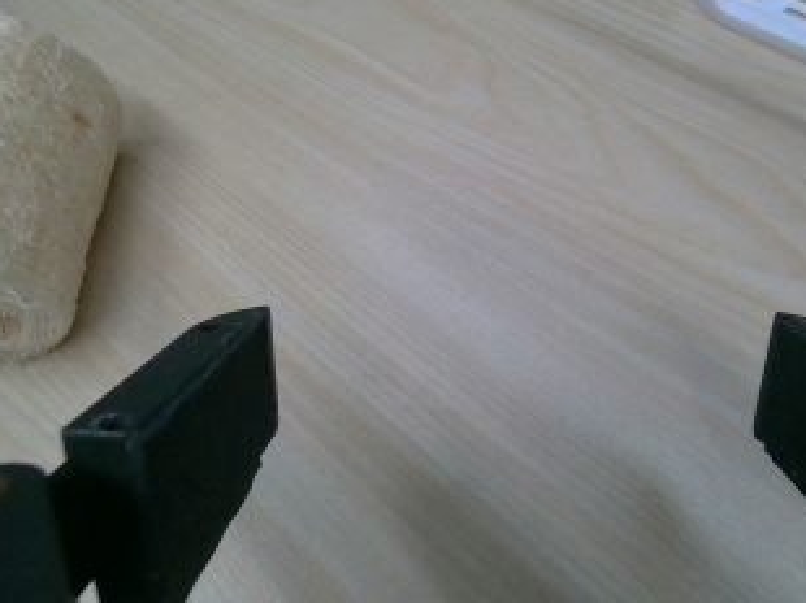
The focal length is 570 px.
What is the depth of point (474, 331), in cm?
14.3
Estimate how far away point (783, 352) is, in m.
0.084
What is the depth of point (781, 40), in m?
0.190
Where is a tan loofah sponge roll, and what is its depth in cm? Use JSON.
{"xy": [14, 105], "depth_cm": 13.4}
